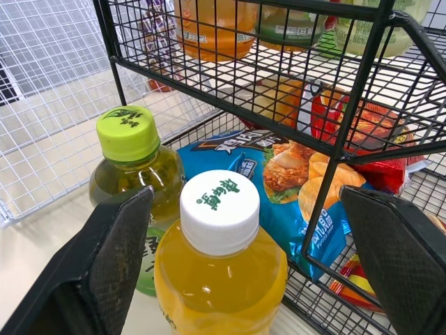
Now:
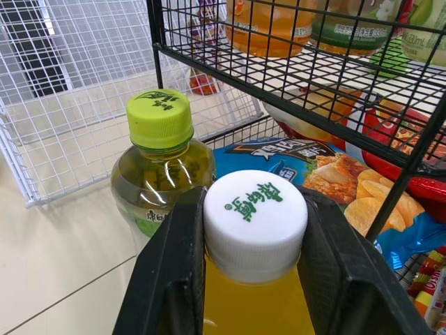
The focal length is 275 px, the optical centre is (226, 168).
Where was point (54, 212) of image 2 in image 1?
[29, 228]
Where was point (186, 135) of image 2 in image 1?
[153, 145]
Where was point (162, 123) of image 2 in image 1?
[131, 139]
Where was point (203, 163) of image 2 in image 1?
[171, 166]
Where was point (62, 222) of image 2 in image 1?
[42, 237]
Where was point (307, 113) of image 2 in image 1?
[255, 116]
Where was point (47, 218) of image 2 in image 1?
[23, 235]
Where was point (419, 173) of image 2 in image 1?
[342, 160]
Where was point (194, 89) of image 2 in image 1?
[154, 91]
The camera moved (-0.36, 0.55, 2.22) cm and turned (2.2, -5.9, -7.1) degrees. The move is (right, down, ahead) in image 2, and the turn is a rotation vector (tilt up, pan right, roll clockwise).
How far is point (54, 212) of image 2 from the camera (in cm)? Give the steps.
Same point in image 1: (29, 228)
Lens distortion: small
Corrected for the turn = (29, 228) rotated by (-2.2, 5.9, 7.1) degrees = (62, 213)
Parallax in x = 62 - 54 = 8 px, too small to triangulate
Depth ≈ 29.1 cm
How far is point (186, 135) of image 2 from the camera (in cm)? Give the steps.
Same point in image 1: (153, 145)
Lens distortion: small
Corrected for the turn = (153, 145) rotated by (-2.2, 5.9, 7.1) degrees = (185, 149)
Parallax in y = 149 - 135 = 14 px
Pixels from centre = 149 - 168 = -19 px
Depth = (focal length · move down - pixels from centre · move ahead) / parallax = (275 · 0.55 - (-19) · 2.22) / 14 = (151.25 - (-42.18)) / 14 = 193.43 / 14 = 13.8 cm
